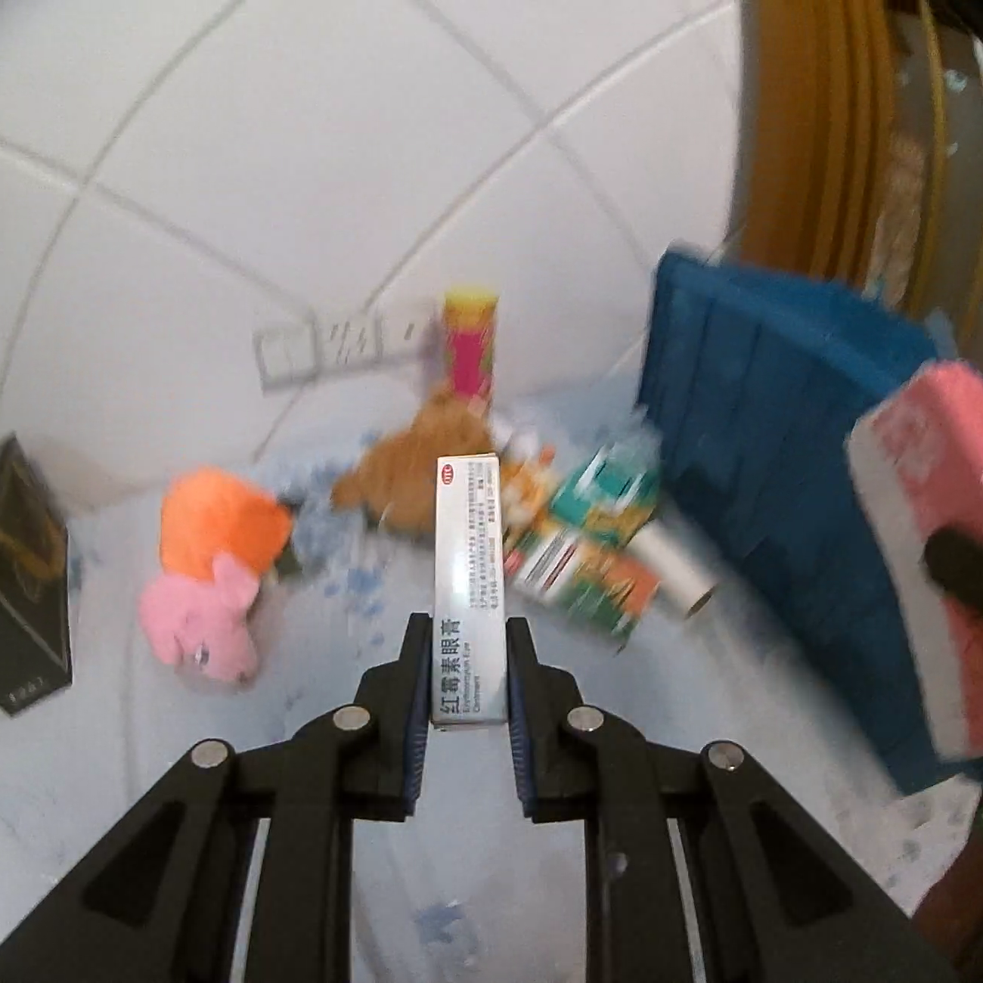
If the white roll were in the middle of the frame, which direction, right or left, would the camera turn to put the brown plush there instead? Left.
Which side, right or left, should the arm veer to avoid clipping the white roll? Left.
